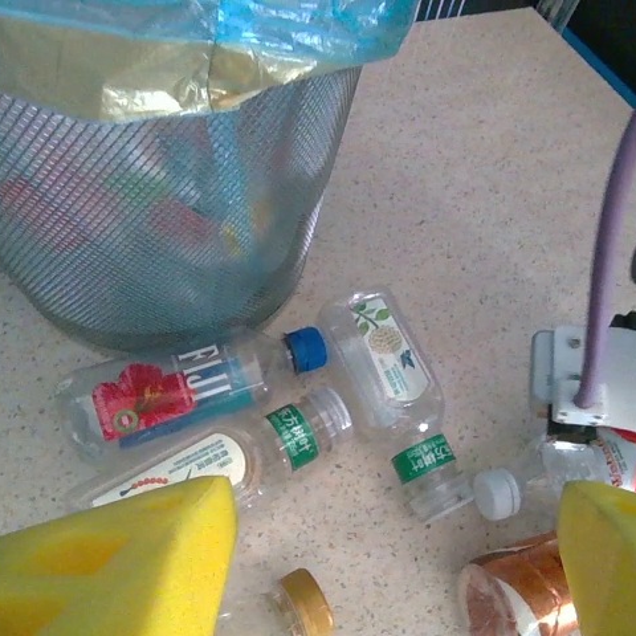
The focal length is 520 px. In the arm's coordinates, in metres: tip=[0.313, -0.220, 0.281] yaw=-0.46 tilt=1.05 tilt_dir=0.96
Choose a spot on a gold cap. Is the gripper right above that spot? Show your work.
Gold cap: pixel (306, 596)
Where the gripper would land: (286, 591)
Offset right in the picture ≈ 0.011 m
Offset up in the picture ≈ -0.002 m
Picture right, in the arm's axes = (cos(yaw), sin(yaw)) = (cos(-0.46), sin(-0.46)) = (0.896, -0.444)
Picture up, in the arm's axes = (-sin(yaw), cos(yaw)) = (0.444, 0.896)
Move = offset right × picture right + offset up × picture up = 0.011 × (0.896, -0.444) + (-0.002) × (0.444, 0.896) = (0.009, -0.007) m
Goal = tip + move = (0.313, -0.220) + (0.009, -0.007) = (0.322, -0.227) m
Distance to move = √(0.009² + (-0.007)²) = 0.011 m
Lined up (within 0.02 m)? 0.011 < 0.02, so yes
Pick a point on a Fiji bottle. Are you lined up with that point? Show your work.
Fiji bottle: pixel (118, 404)
Where the gripper would land: (286, 591)
Offset right in the picture ≈ -0.108 m
Offset up in the picture ≈ 0.089 m
Picture right, in the arm's axes = (cos(yaw), sin(yaw)) = (cos(-0.46), sin(-0.46)) = (0.896, -0.444)
Picture up, in the arm's axes = (-sin(yaw), cos(yaw)) = (0.444, 0.896)
Move = offset right × picture right + offset up × picture up = -0.108 × (0.896, -0.444) + 0.089 × (0.444, 0.896) = (-0.057, 0.128) m
Goal = tip + move = (0.313, -0.220) + (-0.057, 0.128) = (0.256, -0.092) m
Distance to move = √((-0.057)² + 0.128²) = 0.140 m
Lined up (within 0.02 m)? 0.140 ≥ 0.02, so no
